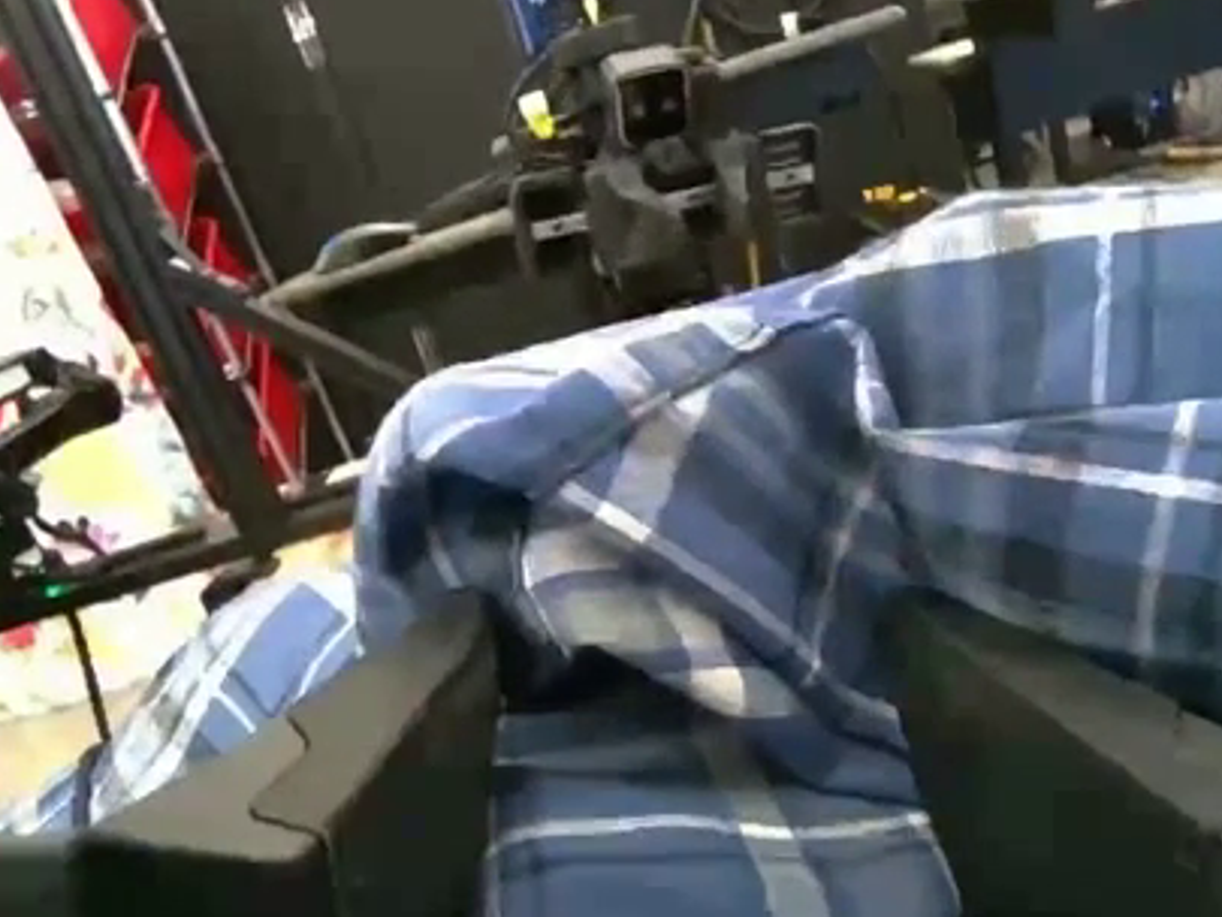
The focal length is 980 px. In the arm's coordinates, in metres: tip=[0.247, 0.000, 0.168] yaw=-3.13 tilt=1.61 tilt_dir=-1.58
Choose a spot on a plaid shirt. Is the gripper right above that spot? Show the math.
Plaid shirt: pixel (692, 737)
Going straight down, the gripper lands at: (703, 628)
Gap right in the image ≈ -0.004 m
Gap up in the image ≈ -0.009 m
Image right, in the arm's axes = (cos(yaw), sin(yaw)) = (cos(-3.13), sin(-3.13)) = (-1.000, -0.012)
Image up, in the arm's axes = (-sin(yaw), cos(yaw)) = (0.012, -1.000)
Move = gap right × image right + gap up × image up = -0.004 × (-1.000, -0.012) + (-0.009) × (0.012, -1.000) = (0.004, 0.009) m
New position = tip + move = (0.247, 0.000) + (0.004, 0.009) = (0.251, 0.009) m
Distance to move = √(0.004² + 0.009²) = 0.010 m
Lined up (within 0.02 m)? 0.010 < 0.02, so yes
